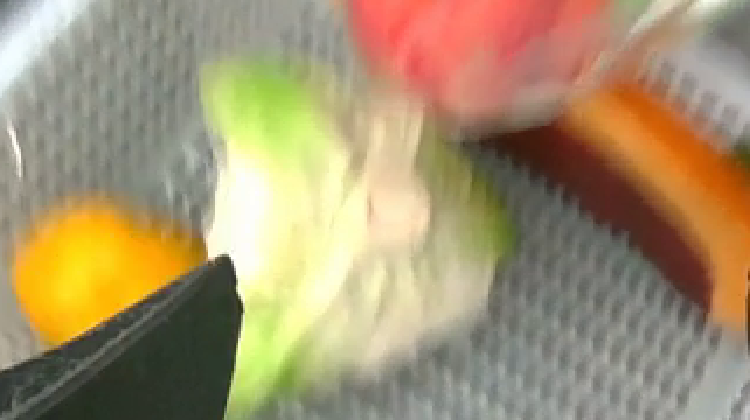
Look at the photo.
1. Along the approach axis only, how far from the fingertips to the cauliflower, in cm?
11.9 centimetres or so.
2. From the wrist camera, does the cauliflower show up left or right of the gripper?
I'm going with left.
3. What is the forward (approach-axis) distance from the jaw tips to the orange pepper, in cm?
About 10.6 centimetres.
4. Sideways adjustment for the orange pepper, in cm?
About 14.3 centimetres to the left.
